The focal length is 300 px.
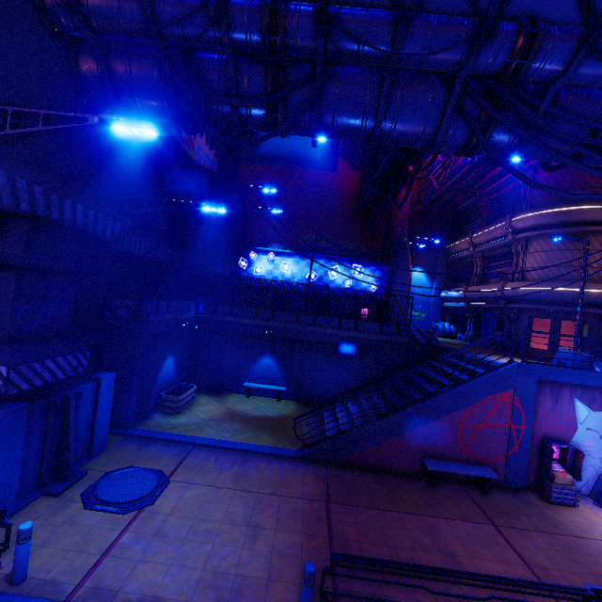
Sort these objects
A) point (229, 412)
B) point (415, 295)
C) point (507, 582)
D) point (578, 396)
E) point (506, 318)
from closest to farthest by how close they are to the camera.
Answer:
1. point (507, 582)
2. point (578, 396)
3. point (229, 412)
4. point (506, 318)
5. point (415, 295)

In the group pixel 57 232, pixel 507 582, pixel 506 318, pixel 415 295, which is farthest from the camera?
pixel 415 295

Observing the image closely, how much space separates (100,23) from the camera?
634 centimetres

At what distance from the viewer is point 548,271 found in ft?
61.1

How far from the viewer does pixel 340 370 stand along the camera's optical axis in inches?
703

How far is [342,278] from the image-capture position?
957 inches

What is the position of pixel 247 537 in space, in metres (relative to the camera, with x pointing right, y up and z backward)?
(-1.31, -5.84, -7.43)

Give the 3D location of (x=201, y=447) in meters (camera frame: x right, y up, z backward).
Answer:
(-3.79, -5.58, -11.49)

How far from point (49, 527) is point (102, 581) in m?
2.30

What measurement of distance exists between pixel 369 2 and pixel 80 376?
12491 millimetres

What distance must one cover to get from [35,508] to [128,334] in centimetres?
577

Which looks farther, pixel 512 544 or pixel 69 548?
pixel 512 544

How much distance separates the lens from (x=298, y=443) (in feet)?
41.1

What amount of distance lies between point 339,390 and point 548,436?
960cm

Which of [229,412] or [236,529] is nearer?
[236,529]

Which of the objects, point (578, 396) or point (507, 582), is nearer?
point (507, 582)

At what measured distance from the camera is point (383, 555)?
7383mm

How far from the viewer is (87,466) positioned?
951 centimetres

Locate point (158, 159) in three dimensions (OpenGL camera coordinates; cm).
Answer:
(-595, 591, -1256)

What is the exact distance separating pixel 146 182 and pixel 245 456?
11691 mm

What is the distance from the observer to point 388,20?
5.91 metres

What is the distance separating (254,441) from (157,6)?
13.2 meters

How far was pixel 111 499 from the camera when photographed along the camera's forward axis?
26.3 ft
